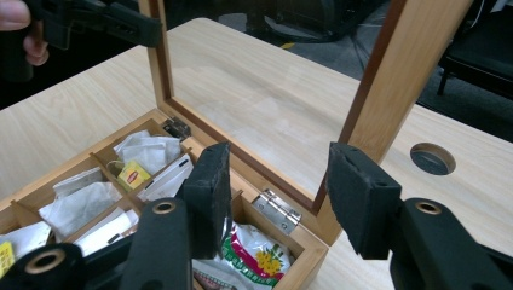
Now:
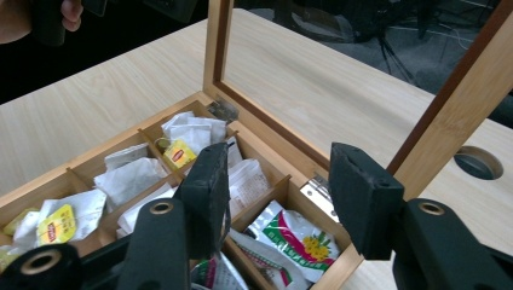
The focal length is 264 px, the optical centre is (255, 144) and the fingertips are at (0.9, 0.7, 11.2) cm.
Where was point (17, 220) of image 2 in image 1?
out of view
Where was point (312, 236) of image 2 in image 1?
[265, 250]
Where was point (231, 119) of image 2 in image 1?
[185, 135]
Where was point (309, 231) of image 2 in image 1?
[261, 245]
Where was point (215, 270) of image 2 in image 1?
out of view
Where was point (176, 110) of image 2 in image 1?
[129, 131]
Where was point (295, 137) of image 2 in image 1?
[244, 152]
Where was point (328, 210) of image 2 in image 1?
[279, 223]
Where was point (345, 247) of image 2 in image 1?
[295, 259]
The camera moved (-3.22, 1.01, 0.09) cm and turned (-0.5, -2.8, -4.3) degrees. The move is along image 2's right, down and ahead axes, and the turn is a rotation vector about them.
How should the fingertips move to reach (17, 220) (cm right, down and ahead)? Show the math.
Match in image 1: out of view, so can't triangulate
Estimated depth: about 22.4 cm
Right of the camera: about -20.4 cm
Down from the camera: about 6.5 cm
From the fingertips = (right, down, depth) - fingertips = (-20.4, 6.5, 22.4) - (0.9, 0.7, 11.2) = (-21.3, 5.8, 11.2) cm
Would the fingertips close on that exact spot? no
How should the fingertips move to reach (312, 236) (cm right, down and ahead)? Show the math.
Match in image 1: (265, 250)
Lens distortion: small
With the camera's turn undone = (265, 250) rotated by (0.5, 2.8, 4.3) degrees = (270, 249)
Disparity in x = 270 - 312 = -42 px
Pixels from centre = 270 - 255 = 15 px
Depth = (focal length * move right - pixels from centre * move ahead) / disparity = (264 * (-3.22) - 15 * 0.09) / (-42) = (-850.08 - 1.35) / (-42) = -851.43 / (-42) = 20.3 cm
Right of the camera = (x - centre x) * depth / focal length = (312 - 255) * 20.3 / 264 = 4.4 cm
Down from the camera = (y - centre y) * depth / focal length = (236 - 144) * 20.3 / 264 = 7.1 cm
From the fingertips = (right, down, depth) - fingertips = (4.4, 7.1, 20.3) - (0.9, 0.7, 11.2) = (3.5, 6.4, 9.1) cm
Would the fingertips close on that exact spot? no
